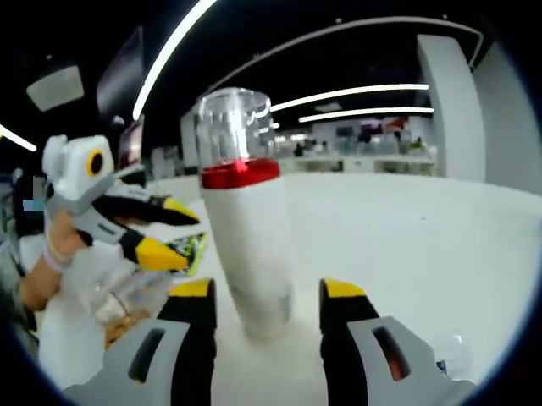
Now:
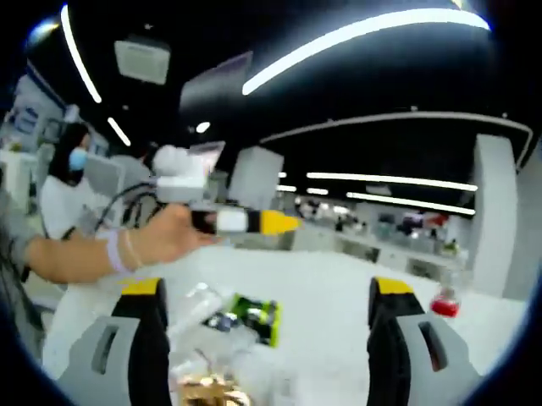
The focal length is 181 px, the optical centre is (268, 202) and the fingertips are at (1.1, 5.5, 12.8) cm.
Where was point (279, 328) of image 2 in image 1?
[205, 252]
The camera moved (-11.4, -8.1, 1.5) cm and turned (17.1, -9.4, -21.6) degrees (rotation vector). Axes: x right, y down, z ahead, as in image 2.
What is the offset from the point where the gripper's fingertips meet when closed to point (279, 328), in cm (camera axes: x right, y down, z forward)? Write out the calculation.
Match in image 1: (205, 252)
Lens distortion: too large to triangulate
Estimated depth ≈ 23.7 cm
Right of the camera ≈ 1.9 cm
Down from the camera ≈ 20.3 cm
Offset = (right, down, depth) - fingertips = (1.9, 20.3, 23.7) - (1.1, 5.5, 12.8) = (0.8, 14.8, 10.9) cm
Between the fingers? no
